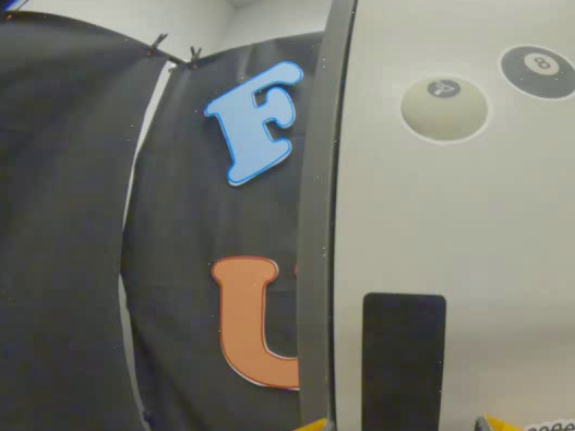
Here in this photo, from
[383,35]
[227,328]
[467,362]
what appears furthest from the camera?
[227,328]

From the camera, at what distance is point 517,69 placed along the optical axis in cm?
16.6

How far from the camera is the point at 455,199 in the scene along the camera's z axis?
157 millimetres

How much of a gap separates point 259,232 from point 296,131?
301mm

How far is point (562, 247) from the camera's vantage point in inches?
5.08

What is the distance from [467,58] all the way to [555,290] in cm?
16.1

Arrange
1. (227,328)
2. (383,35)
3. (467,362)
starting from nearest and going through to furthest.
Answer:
(467,362) → (383,35) → (227,328)

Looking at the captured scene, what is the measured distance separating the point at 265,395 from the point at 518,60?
852 mm

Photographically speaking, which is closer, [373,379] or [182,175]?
[373,379]

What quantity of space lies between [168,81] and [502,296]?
1373mm

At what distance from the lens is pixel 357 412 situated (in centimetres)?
14.8

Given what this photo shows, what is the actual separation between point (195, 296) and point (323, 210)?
78.7 cm

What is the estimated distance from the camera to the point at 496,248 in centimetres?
14.3

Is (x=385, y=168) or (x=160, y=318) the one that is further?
(x=160, y=318)

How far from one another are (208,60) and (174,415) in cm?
127.6

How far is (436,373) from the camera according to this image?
138 millimetres

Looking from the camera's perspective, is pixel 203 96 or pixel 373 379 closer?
pixel 373 379

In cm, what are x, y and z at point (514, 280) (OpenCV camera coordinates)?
(10.1, 3.1, 13.5)

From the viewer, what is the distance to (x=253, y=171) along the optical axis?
0.900 m

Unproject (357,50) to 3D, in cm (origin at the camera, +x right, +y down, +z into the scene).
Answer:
(3.4, -12.5, 20.9)

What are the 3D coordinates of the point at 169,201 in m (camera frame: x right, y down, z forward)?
(-0.346, -0.062, 1.011)

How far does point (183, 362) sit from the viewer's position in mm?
852

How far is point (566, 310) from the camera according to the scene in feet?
0.394
